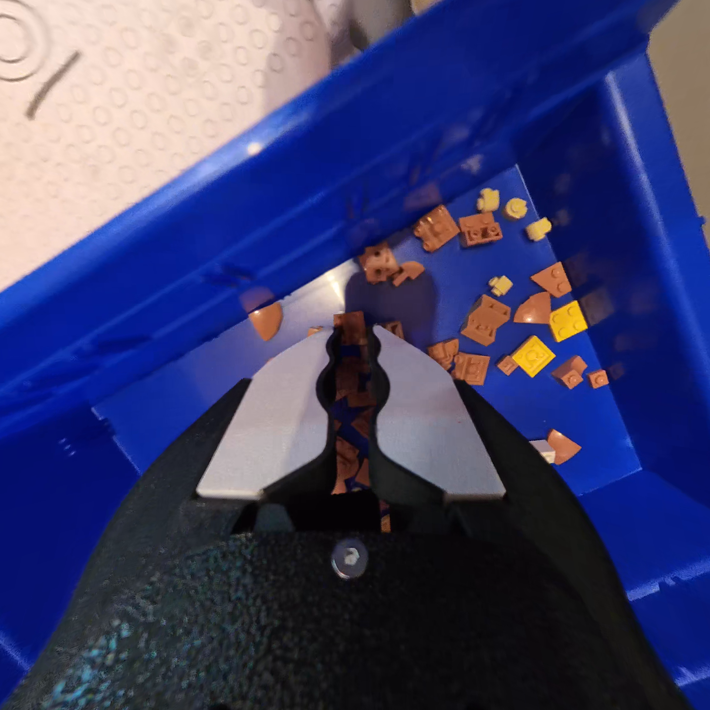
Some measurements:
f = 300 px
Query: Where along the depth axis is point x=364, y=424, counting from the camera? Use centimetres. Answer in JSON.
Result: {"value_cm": 16.4}
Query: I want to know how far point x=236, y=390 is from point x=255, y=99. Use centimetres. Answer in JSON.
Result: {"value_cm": 11.4}
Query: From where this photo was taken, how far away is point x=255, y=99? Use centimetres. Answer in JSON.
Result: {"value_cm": 11.6}
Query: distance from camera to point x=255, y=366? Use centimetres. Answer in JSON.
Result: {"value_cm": 16.4}
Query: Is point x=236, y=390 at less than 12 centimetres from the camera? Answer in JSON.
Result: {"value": true}
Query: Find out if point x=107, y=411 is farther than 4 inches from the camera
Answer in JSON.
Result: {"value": true}
